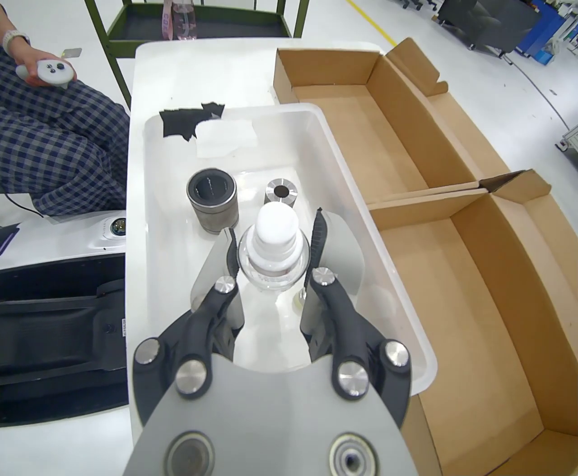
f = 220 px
Input: Compute the depth of the spot at pixel (85, 307) in camera coordinates.
Output: approximately 49.7 cm
Input: closest to cam between the spot at pixel (394, 322) and the silver bushing at (280, 191)?
Output: the spot at pixel (394, 322)
Input: How far away does the spot at pixel (393, 38) sit from the point where this was shot?
Output: approximately 203.0 cm
Input: Along the viewing direction, how far away is the spot at pixel (427, 152)?
Output: approximately 34.3 cm
Input: Next: the spot at pixel (53, 367) or the spot at pixel (472, 317), which is closer to the camera?
Output: the spot at pixel (472, 317)
Input: How far is the spot at pixel (423, 431) from where the picture was taken?
Output: approximately 17.8 cm
Input: What's the 3D distance the spot at pixel (394, 322) to the silver bushing at (280, 191)?
Output: approximately 18.0 cm
